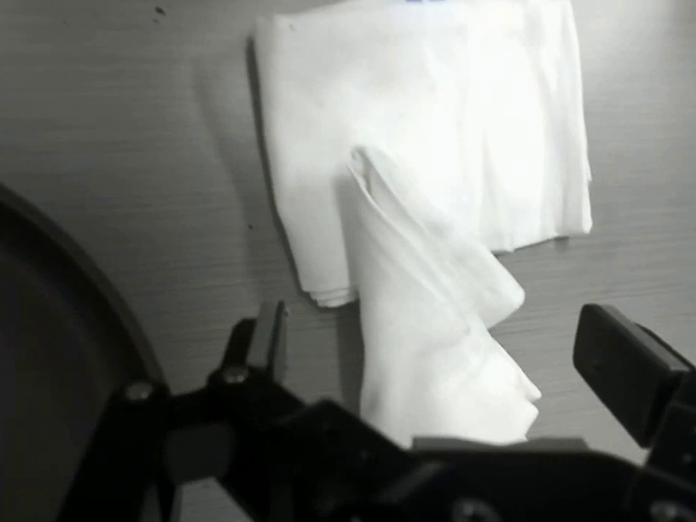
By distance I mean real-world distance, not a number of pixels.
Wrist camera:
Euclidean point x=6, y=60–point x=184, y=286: 14 centimeters
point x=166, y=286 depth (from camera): 29 centimeters
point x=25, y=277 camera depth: 27 centimeters
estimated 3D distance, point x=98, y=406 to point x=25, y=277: 8 centimeters
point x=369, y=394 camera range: 28 centimeters
